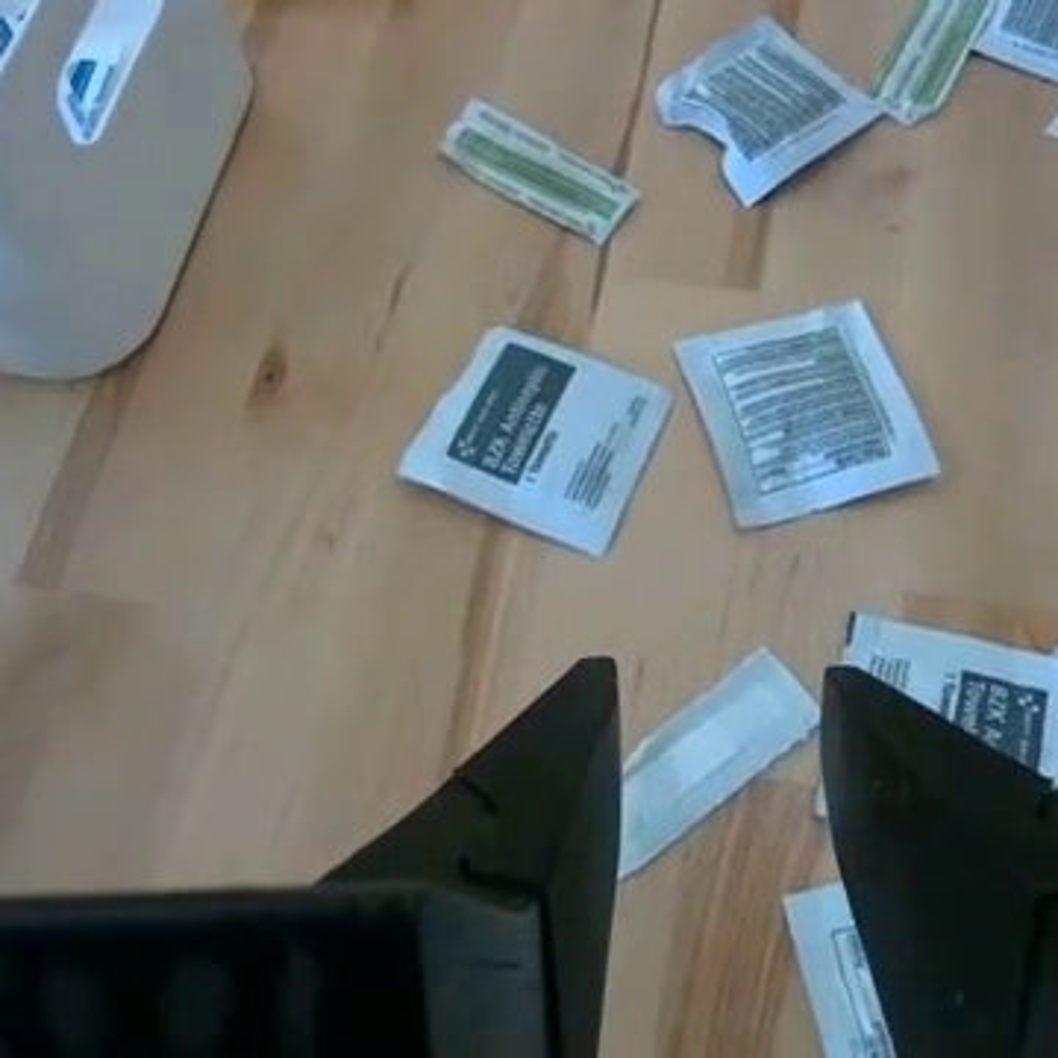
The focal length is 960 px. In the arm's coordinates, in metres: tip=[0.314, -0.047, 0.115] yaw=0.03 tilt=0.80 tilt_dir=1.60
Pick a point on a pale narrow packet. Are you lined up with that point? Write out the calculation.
Pale narrow packet: at (706, 753)
Where the gripper would land if lowered straight down: (689, 840)
Error right in the image ≈ 0.005 m
Error up in the image ≈ 0.018 m
Image right, in the arm's axes = (cos(yaw), sin(yaw)) = (cos(0.03), sin(0.03)) = (1.000, 0.030)
Image up, in the arm's axes = (-sin(yaw), cos(yaw)) = (-0.030, 1.000)
Move = error right * image right + error up * image up = 0.005 * (1.000, 0.030) + 0.018 * (-0.030, 1.000) = (0.004, 0.018) m
Goal = tip + move = (0.314, -0.047) + (0.004, 0.018) = (0.318, -0.029) m
Distance to move = sqrt(0.004^2 + 0.018^2) = 0.018 m
Lined up (within 0.02 m)? 0.018 < 0.02, so yes
